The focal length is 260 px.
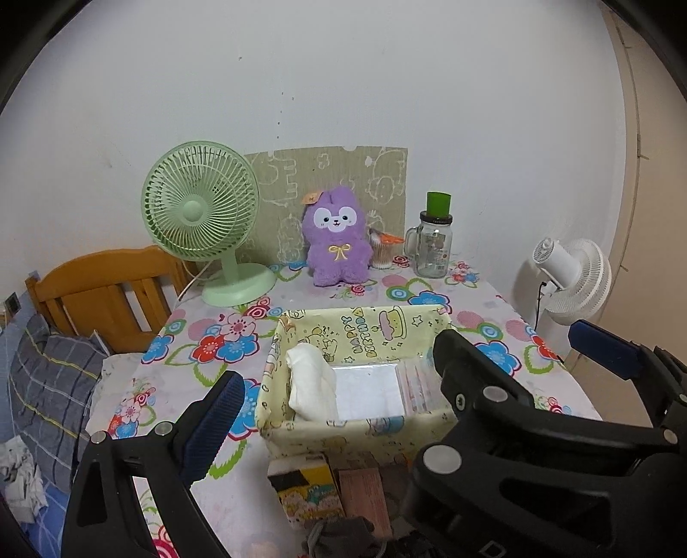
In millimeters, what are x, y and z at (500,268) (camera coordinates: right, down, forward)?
(500, -101, 753)

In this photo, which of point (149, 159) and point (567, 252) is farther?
point (567, 252)

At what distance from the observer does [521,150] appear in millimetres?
553

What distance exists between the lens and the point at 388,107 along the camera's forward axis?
48.8 centimetres

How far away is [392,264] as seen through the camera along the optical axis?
2.086 feet

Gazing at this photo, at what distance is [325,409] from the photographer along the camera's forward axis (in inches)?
9.76

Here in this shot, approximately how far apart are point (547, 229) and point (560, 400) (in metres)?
0.698

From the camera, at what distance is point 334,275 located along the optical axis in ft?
1.762

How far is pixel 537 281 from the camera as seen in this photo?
0.800m

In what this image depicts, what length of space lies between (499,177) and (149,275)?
1.018 m

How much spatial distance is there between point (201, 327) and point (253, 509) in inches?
13.45

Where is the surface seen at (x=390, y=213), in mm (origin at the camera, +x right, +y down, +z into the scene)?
(111, -216, 631)

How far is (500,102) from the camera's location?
476 mm

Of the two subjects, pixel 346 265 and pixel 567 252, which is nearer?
pixel 346 265

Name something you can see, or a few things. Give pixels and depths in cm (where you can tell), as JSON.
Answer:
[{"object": "pale yellow fabric basket", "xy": [359, 436], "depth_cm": 18.2}, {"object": "purple plush rabbit", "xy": [337, 243], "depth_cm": 52.6}, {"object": "brownish pink packet", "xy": [363, 494], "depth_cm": 19.8}, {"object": "glass mug jar", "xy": [434, 247]}, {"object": "green desk fan", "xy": [202, 215], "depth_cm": 35.7}, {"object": "table", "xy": [485, 339], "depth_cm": 39.1}]

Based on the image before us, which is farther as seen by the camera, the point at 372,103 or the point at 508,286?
the point at 508,286

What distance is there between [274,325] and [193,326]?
167 millimetres

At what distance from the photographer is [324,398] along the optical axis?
0.852ft
